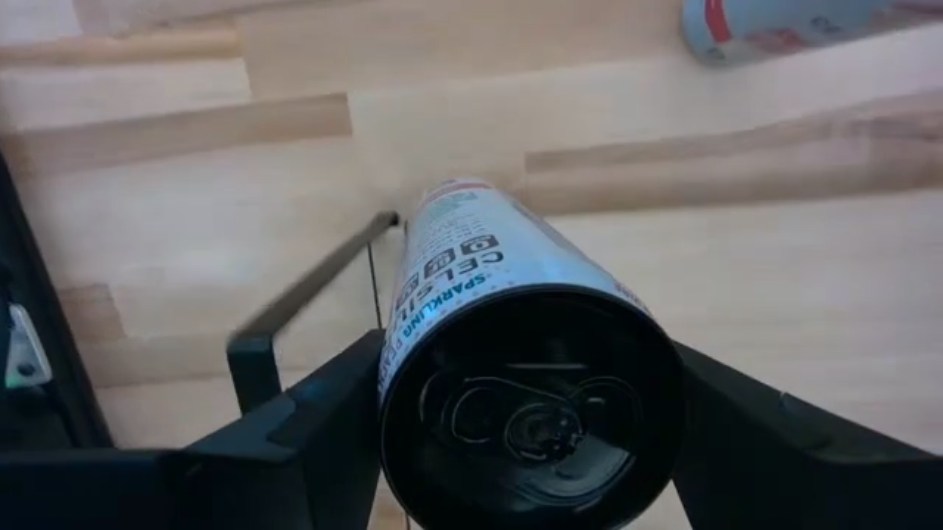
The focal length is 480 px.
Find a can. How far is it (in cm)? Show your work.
Location: (532, 380)
Edge pixels: (382, 354), (677, 354)
Span in the image = 677 - 382 = 295 px
True span ≈ 5.3 cm
Depth = focal length * true span / span in the image = 480 * 5.3 / 295 = 8.6 cm
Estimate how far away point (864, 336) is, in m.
0.257
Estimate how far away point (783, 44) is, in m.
0.198
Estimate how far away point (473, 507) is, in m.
0.086
